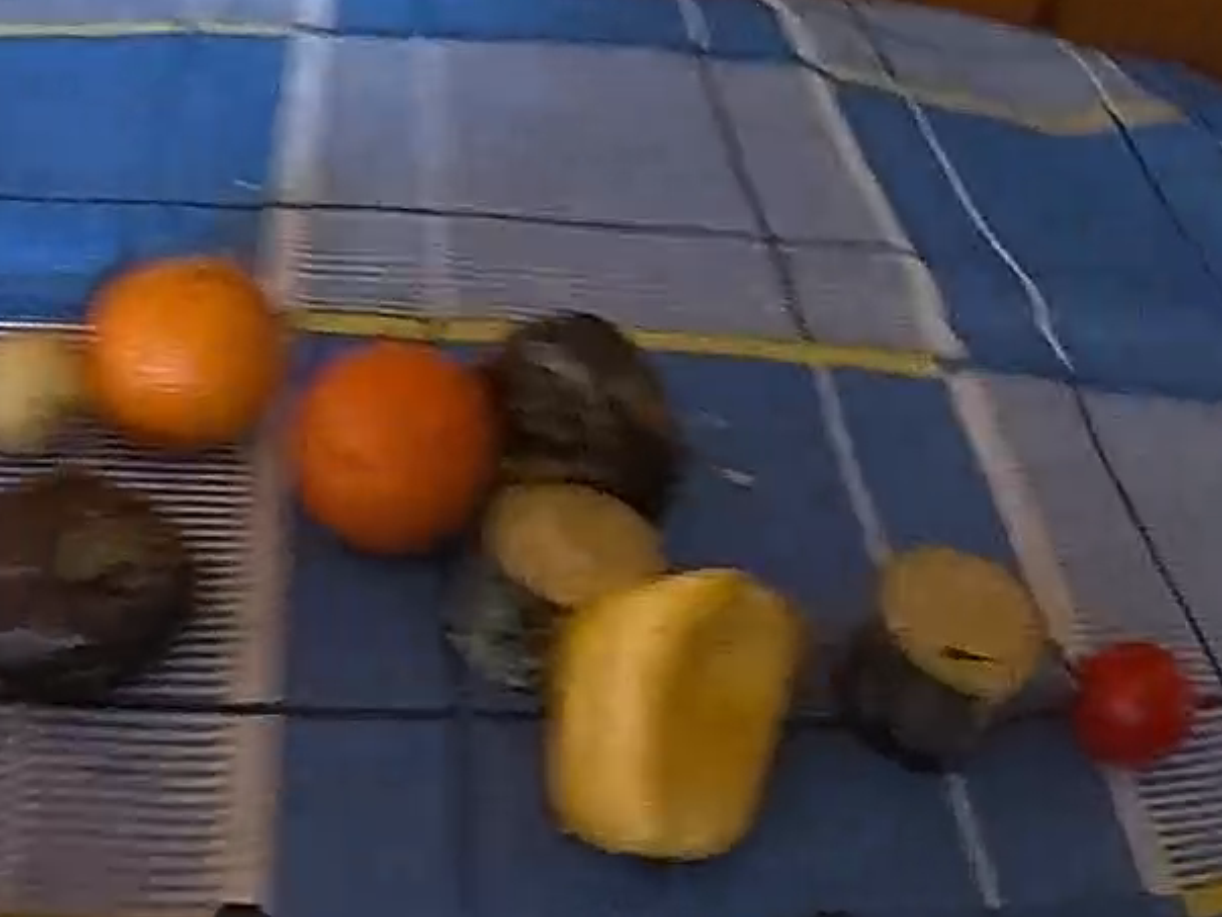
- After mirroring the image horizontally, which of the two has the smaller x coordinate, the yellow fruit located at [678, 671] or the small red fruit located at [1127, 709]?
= the small red fruit
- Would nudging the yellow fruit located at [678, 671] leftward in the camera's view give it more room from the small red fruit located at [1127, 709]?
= yes
